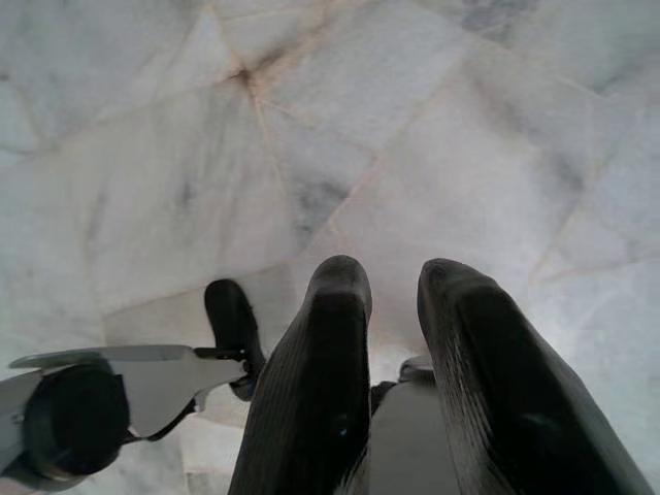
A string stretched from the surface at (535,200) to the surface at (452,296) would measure 61.4 centimeters.
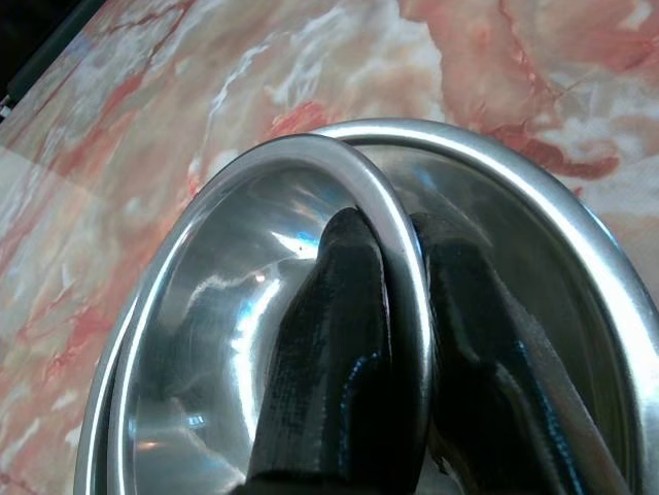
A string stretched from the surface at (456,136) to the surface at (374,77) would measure 11.8 centimeters.
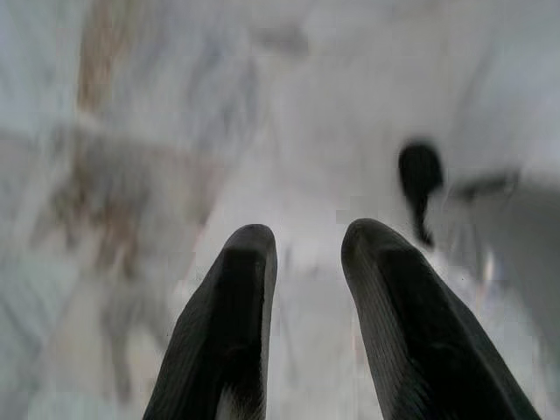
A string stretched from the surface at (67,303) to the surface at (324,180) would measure 71.3 centimeters.
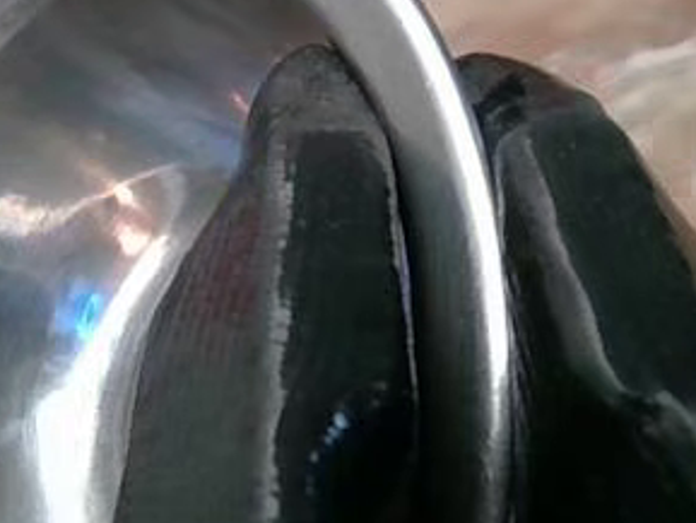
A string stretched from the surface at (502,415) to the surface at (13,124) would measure 11.0 centimeters.
